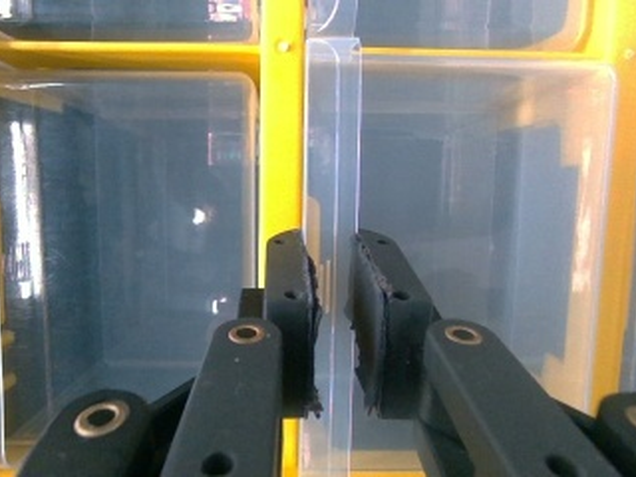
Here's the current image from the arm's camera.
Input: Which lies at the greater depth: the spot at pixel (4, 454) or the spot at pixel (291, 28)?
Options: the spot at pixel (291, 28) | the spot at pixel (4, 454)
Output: the spot at pixel (4, 454)
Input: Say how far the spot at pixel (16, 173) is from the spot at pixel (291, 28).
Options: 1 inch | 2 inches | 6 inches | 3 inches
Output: 3 inches
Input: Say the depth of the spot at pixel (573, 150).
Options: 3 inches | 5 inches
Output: 5 inches
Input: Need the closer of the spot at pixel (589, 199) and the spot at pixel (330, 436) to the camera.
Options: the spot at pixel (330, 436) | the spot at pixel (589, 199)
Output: the spot at pixel (330, 436)
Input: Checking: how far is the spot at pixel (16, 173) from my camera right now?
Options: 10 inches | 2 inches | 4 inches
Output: 4 inches
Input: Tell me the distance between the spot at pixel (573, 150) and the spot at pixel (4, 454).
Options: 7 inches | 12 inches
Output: 7 inches
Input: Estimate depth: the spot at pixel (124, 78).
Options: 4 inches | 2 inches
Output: 4 inches
